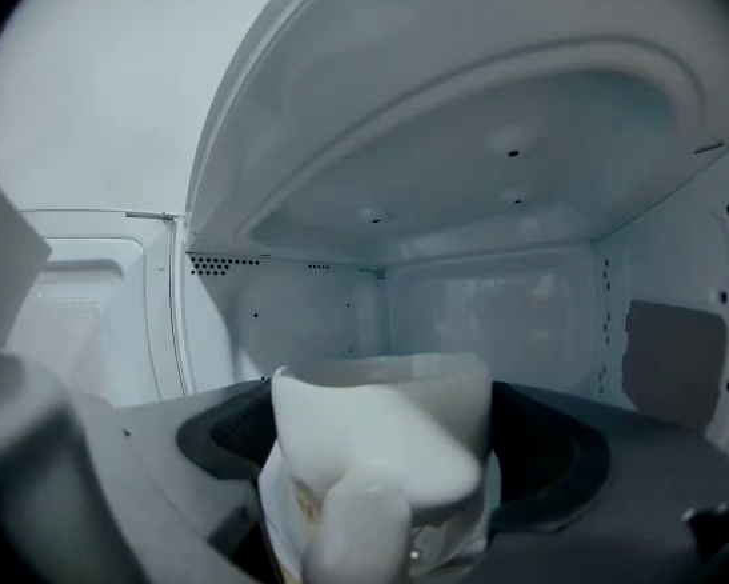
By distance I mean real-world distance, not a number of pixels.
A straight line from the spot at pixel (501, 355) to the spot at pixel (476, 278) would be 4.2 inches long.
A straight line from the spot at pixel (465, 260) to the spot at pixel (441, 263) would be 1.3 inches long.
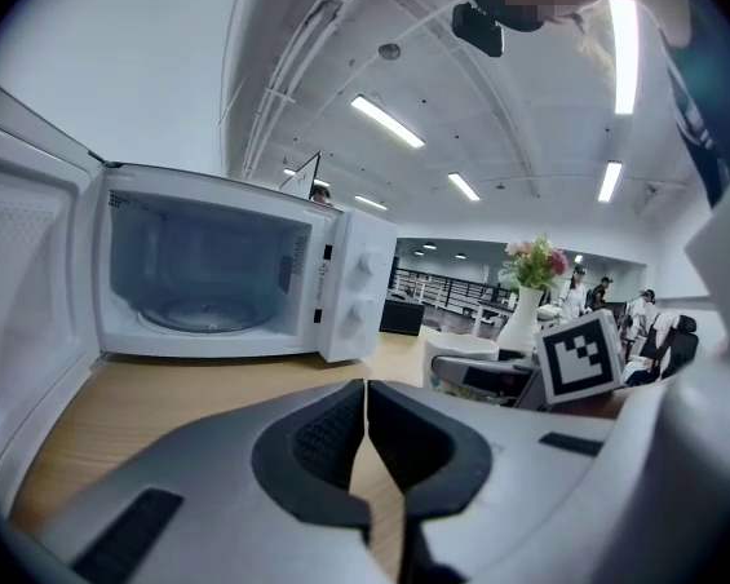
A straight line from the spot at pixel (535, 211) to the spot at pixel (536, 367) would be 240.2 inches long.
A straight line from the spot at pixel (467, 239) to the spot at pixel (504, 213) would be 49.7 inches long.
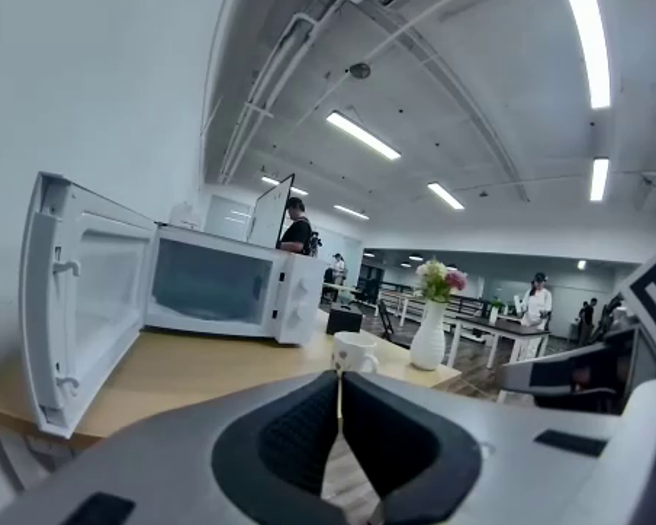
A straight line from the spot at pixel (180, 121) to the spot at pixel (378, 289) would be 196.5 inches long.
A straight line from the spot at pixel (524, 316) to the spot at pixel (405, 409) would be 168.4 inches long.
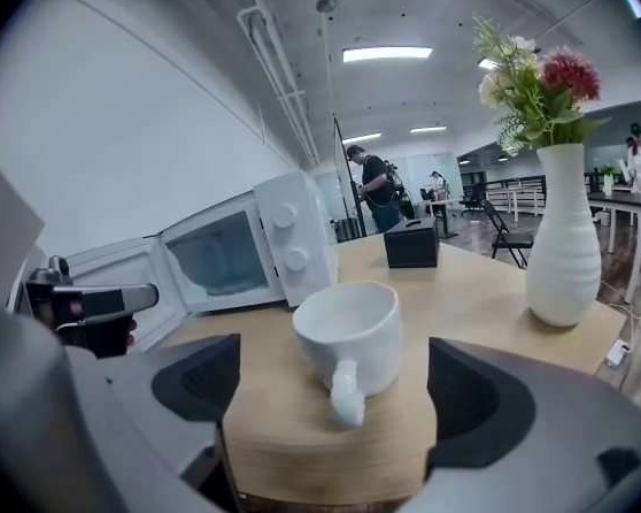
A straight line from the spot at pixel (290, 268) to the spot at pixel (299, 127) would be 146.4 inches long.
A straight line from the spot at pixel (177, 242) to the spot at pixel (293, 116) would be 126.4 inches long.
